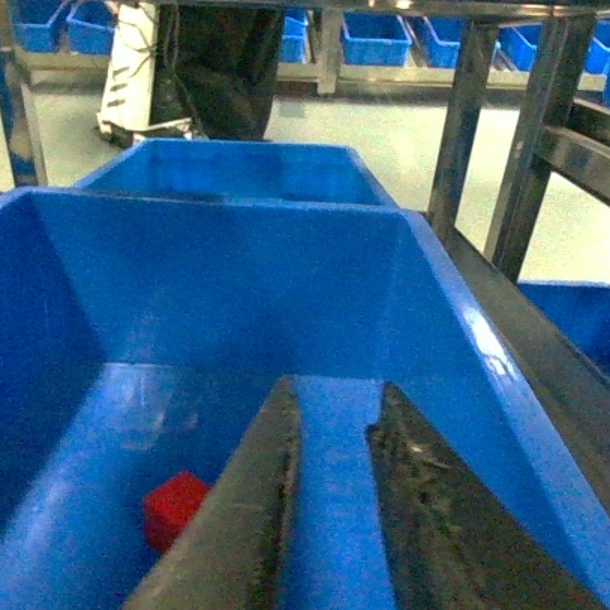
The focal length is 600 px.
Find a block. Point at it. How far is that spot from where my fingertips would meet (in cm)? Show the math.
Where the fingertips would meet: at (335, 400), depth ≈ 10.1 cm
Block: at (177, 508), depth ≈ 36.7 cm
Forward = object depth - fingertip depth = 36.7 - 10.1 = 26.6 cm
Right of the fingertips ≈ -7.3 cm
Down from the fingertips ≈ 12.7 cm
Straight-line distance = √(forward² + right² + down²) = √(26.6² + (-7.3)² + 12.7²) = 30.4 cm
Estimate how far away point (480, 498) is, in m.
0.07
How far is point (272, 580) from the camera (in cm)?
6.2
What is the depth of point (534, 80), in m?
0.84
